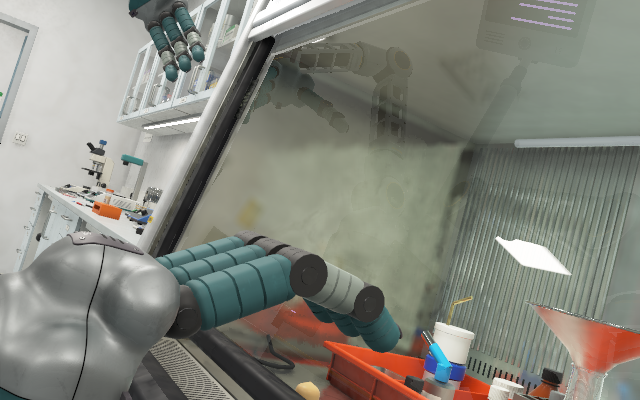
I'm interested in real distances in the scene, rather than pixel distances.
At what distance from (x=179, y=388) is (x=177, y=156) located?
3.426 m

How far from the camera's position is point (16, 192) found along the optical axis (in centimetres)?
479.6

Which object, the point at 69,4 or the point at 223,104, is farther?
the point at 69,4

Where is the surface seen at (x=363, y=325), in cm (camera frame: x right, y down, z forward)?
(3.0, 8.6, 38.9)

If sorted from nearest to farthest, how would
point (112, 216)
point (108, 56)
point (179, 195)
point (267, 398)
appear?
point (267, 398) < point (179, 195) < point (112, 216) < point (108, 56)

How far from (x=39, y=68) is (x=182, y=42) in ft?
13.756

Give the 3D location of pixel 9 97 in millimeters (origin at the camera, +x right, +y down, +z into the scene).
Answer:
(-2583, -853, 4712)

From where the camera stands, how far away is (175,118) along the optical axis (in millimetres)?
3411

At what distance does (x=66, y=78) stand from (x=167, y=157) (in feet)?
4.833

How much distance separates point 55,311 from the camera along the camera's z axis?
302 millimetres

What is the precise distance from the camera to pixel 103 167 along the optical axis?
182.93 inches

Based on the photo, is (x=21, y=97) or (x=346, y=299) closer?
(x=346, y=299)

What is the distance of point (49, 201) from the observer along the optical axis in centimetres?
441.9

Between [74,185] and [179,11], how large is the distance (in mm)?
3735

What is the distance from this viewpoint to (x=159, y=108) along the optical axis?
3.351 metres

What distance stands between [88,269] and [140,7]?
1131 mm

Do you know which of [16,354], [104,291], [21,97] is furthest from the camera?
[21,97]

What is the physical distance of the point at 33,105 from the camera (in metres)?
4.815

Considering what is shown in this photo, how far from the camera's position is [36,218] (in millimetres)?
4383

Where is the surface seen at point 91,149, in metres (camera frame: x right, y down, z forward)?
(-1.871, -0.413, 4.636)

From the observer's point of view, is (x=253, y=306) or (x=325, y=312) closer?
(x=253, y=306)

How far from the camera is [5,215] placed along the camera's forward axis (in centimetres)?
476.7

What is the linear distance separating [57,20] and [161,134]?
1479mm
